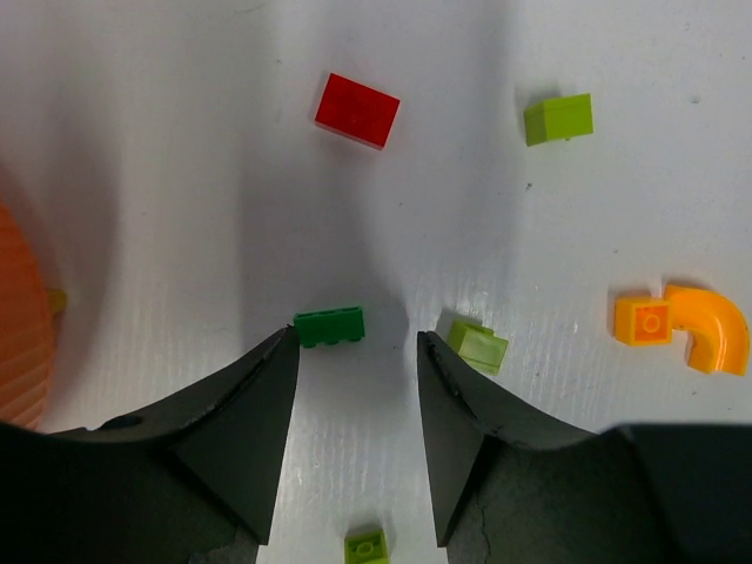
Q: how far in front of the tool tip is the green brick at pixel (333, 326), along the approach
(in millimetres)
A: 8 mm
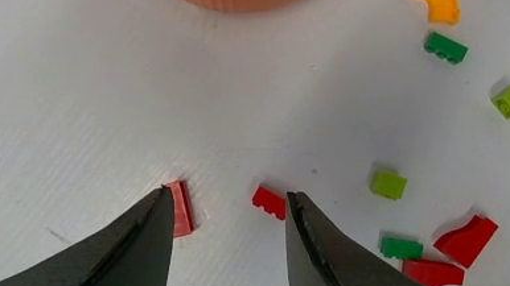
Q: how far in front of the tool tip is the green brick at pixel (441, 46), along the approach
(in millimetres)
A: 165 mm
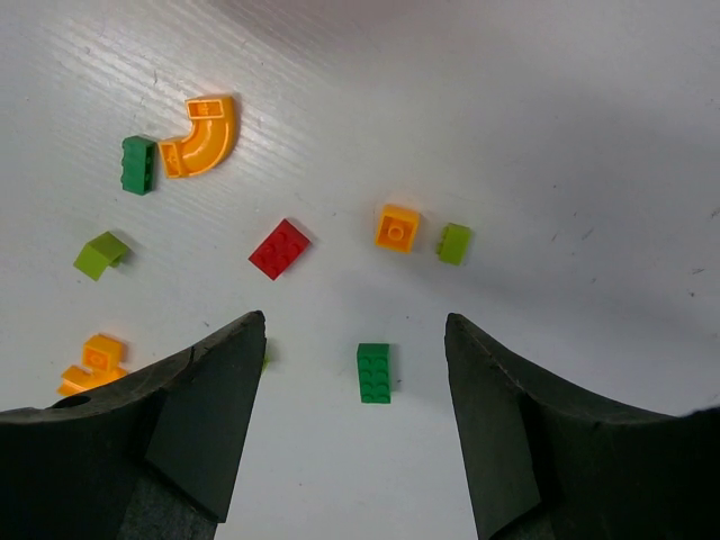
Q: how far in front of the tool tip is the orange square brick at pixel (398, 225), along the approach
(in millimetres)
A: 52 mm
